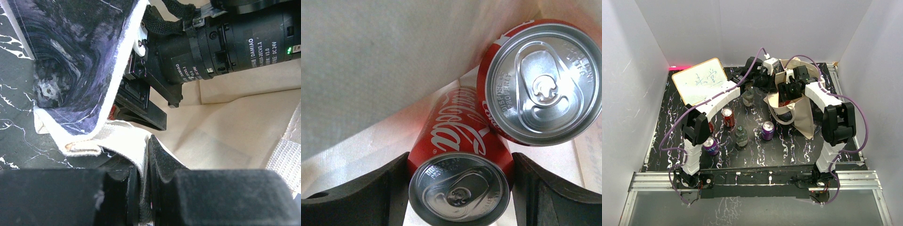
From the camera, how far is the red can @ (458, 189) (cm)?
11.0 centimetres
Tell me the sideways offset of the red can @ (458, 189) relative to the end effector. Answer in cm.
left by 0.1 centimetres
